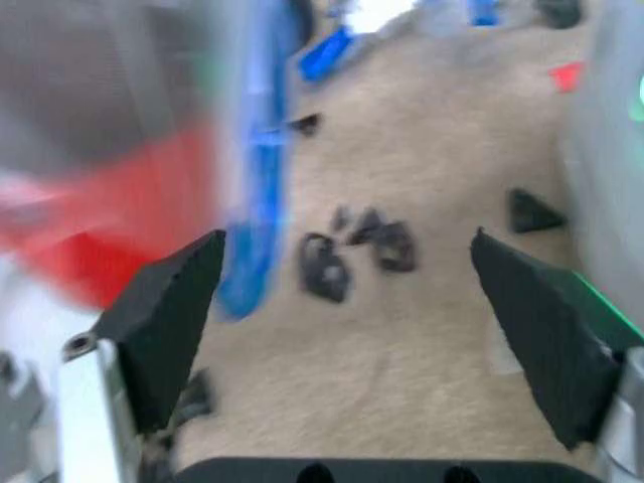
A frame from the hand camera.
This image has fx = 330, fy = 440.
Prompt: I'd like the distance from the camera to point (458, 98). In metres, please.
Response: 0.539

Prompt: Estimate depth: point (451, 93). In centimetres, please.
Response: 55.0

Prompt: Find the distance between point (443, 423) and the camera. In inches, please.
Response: 12.7

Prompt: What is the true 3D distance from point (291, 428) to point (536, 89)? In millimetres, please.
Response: 499

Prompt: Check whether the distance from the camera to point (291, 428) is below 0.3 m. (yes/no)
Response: No

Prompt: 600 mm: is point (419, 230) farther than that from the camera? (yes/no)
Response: No

